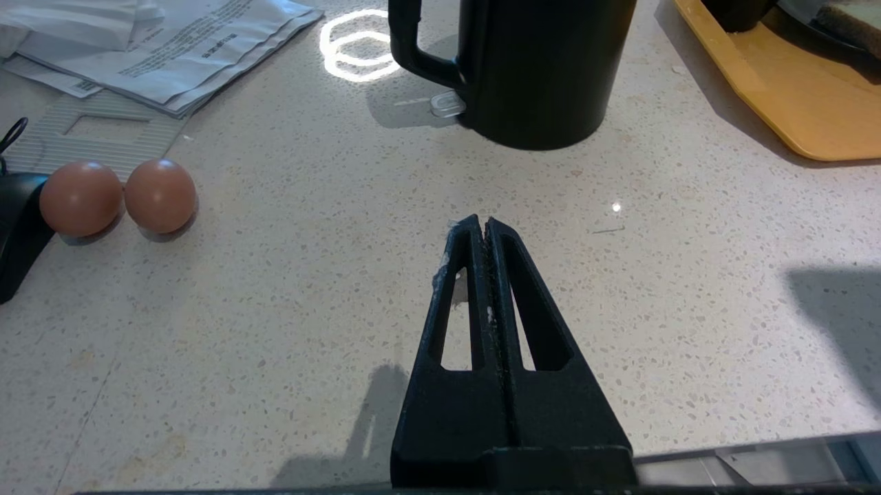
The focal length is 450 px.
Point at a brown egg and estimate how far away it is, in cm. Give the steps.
Pixel: (80, 196)
Edges: (80, 161), (80, 236)
Size in pixels = 236 - 161 = 75 px
True size: about 5.5 cm
Depth = focal length * true size / size in pixels = 450 * 5.5 / 75 = 33.0 cm
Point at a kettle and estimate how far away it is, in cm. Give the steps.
Pixel: (531, 71)
Edges: (416, 74), (614, 74)
Size in pixels = 614 - 416 = 198 px
True size: about 15.7 cm
Depth = focal length * true size / size in pixels = 450 * 15.7 / 198 = 35.7 cm
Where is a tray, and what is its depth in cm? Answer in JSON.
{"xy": [806, 83], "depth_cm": 42.5}
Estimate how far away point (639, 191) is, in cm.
35.6
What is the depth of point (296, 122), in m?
0.407
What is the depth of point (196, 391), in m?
0.271
